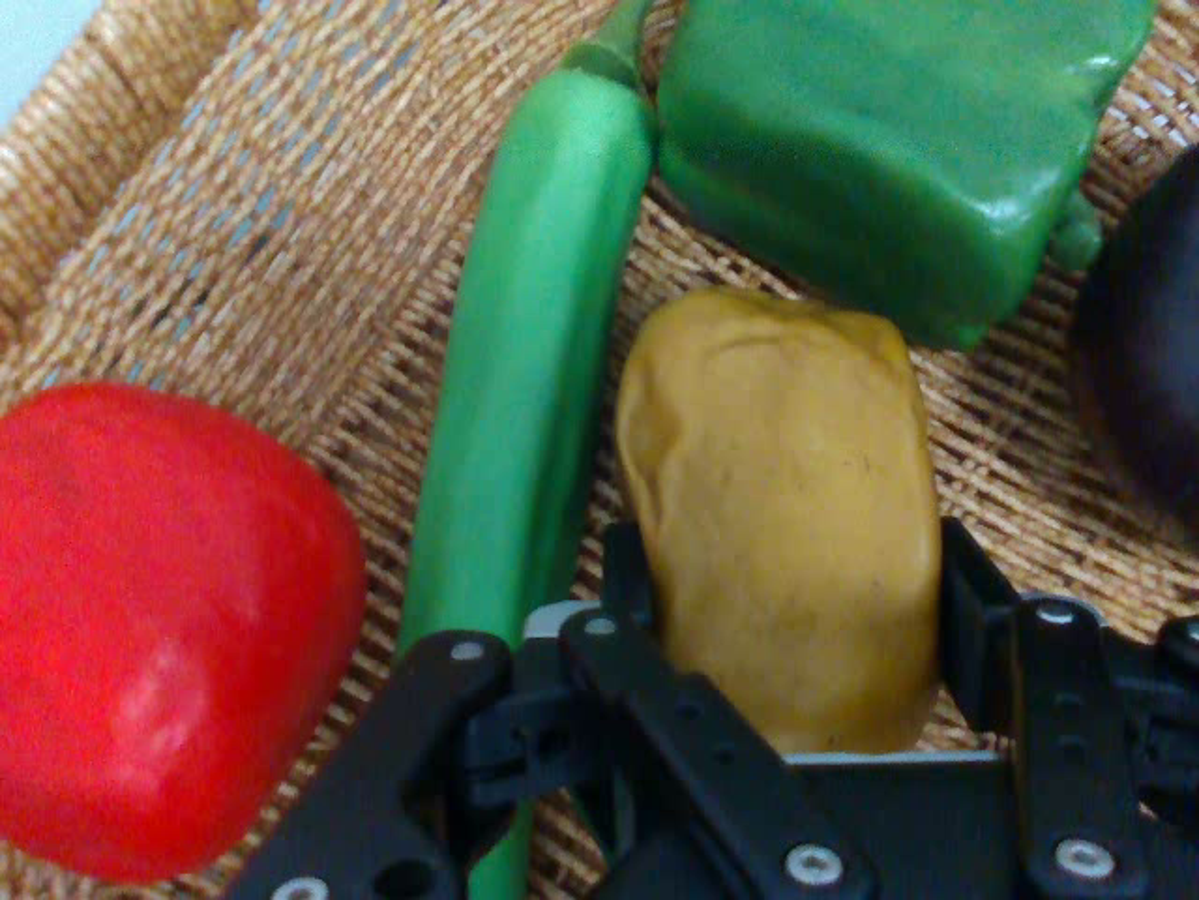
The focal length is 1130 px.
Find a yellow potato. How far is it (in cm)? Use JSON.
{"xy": [776, 471], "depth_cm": 17.3}
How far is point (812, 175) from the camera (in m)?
0.200
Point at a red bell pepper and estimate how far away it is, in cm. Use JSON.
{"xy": [160, 617], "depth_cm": 16.3}
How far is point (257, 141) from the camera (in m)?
0.221
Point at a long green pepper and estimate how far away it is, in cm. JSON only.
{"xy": [534, 357], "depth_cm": 20.8}
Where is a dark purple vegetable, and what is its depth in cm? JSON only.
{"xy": [1147, 357], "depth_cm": 18.4}
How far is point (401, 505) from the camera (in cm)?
23.4
